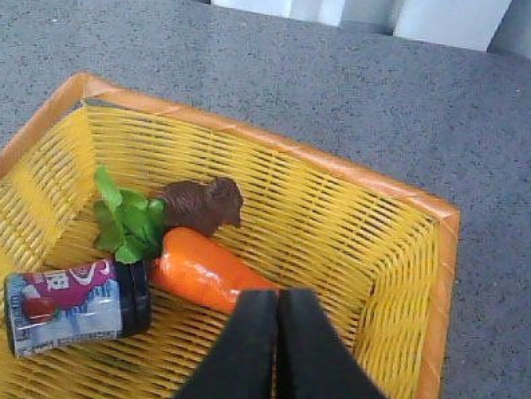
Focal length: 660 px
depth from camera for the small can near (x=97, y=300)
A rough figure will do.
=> 38 centimetres
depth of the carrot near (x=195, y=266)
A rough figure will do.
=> 40 centimetres
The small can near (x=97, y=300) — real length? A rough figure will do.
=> 8 centimetres
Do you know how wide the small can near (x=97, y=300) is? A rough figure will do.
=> 4 centimetres
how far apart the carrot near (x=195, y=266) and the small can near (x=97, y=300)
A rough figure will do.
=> 6 centimetres
